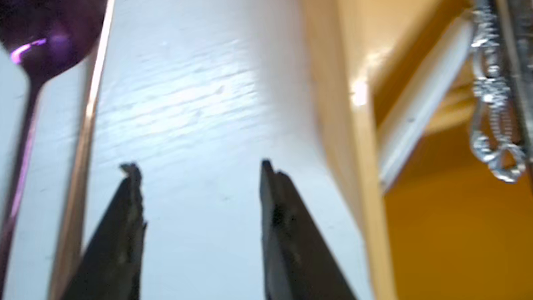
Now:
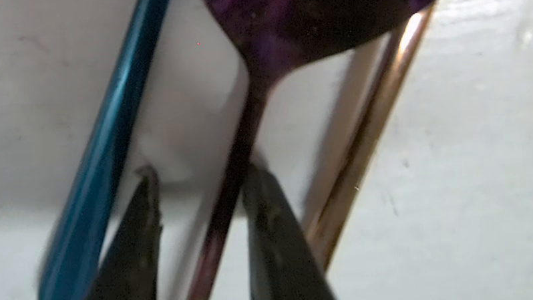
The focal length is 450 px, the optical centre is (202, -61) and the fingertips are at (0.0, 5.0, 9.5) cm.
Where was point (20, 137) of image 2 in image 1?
out of view
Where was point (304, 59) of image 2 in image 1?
[57, 72]
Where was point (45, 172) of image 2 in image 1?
out of view
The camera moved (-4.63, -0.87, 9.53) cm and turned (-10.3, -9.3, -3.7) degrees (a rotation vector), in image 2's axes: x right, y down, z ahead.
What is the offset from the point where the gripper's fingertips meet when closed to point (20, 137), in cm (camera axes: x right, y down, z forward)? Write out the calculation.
Match in image 1: out of view, so can't triangulate
Depth ≈ 8.9 cm
Right of the camera ≈ -3.6 cm
Down from the camera ≈ 3.7 cm
Offset = (right, down, depth) − fingertips = (-3.6, 3.7, 8.9) − (0.0, 5.0, 9.5) = (-3.6, -1.3, -0.6) cm
If I closed now, would that point be between the fingertips? maybe
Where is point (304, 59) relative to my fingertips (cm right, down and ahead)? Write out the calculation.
Match in image 1: (57, 72)
Lens distortion: small
With the camera's turn undone = (57, 72) rotated by (10.3, 9.3, 3.7) degrees = (133, -22)
Disparity in x = 133 − 304 = -171 px
Pixels from centre = 133 − 202 = -69 px
Depth = (focal length × move right − pixels from centre × move ahead) / disparity = (450 × (-4.63) − (-69) × 9.53) / (-171) = (-2083.5 − (-657.57)) / (-171) = -1425.93 / (-171) = 8.3 cm
Right of the camera = (x − centre x) × depth / focal length = (304 − 202) × 8.3 / 450 = 1.9 cm
Down from the camera = (y − centre y) × depth / focal length = (59 − (-61)) × 8.3 / 450 = 2.2 cm
Offset = (right, down, depth) − fingertips = (1.9, 2.2, 8.3) − (0.0, 5.0, 9.5) = (1.9, -2.8, -1.2) cm
If I closed now, would that point be between the fingertips? no
